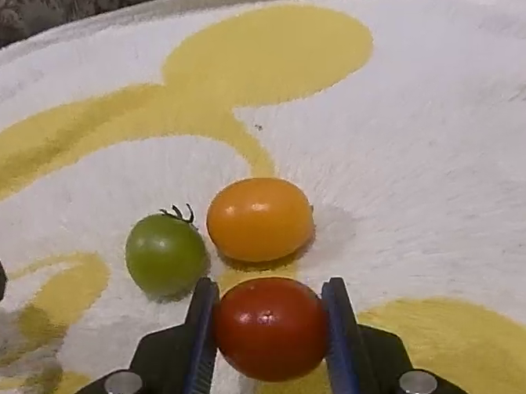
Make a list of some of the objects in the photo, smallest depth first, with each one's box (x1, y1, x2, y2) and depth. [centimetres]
orange tomato: [206, 178, 314, 263], 19.1 cm
green tomato: [125, 208, 209, 298], 19.2 cm

